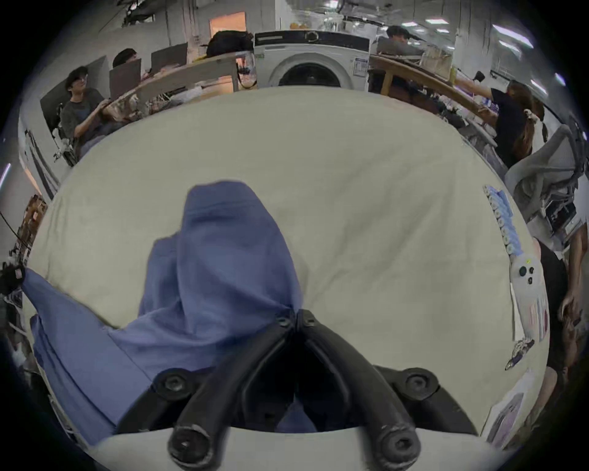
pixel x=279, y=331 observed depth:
0.083 m.
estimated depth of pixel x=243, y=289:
0.108 m.
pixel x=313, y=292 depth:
0.128 m.
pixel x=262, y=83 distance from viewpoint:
0.722 m.
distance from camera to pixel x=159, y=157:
0.267 m.
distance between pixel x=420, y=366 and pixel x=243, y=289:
0.153 m.
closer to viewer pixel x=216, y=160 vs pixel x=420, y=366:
Pixel x=420, y=366.
